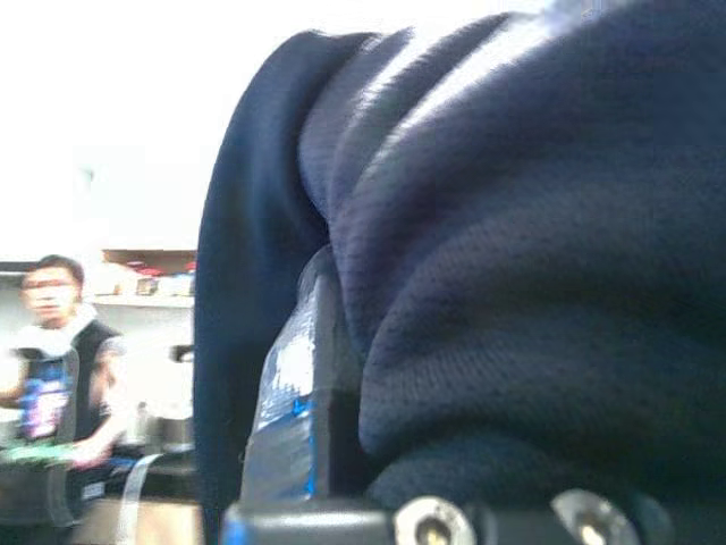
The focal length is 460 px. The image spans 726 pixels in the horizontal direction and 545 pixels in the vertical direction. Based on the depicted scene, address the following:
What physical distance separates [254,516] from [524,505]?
1.51 inches

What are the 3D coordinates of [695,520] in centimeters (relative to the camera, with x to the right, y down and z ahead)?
(4.6, 3.5, 6.4)

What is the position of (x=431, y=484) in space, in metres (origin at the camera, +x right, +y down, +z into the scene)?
(0.010, 0.033, 0.069)

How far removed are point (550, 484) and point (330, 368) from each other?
0.123 ft

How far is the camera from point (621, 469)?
0.067m

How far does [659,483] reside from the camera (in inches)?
2.60

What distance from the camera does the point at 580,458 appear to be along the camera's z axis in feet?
0.221

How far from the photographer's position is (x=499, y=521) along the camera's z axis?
2.50 inches

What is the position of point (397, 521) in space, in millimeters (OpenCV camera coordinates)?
(5, 34, 61)

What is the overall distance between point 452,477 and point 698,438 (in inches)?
1.38

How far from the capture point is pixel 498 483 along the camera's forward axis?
6.8cm

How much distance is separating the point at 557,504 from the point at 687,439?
2.1 centimetres

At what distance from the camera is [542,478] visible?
0.222ft

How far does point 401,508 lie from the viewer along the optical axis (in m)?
0.069

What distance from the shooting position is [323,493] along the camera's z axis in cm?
7.1

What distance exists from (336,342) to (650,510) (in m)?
0.050

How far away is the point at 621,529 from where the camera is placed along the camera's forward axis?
0.203ft
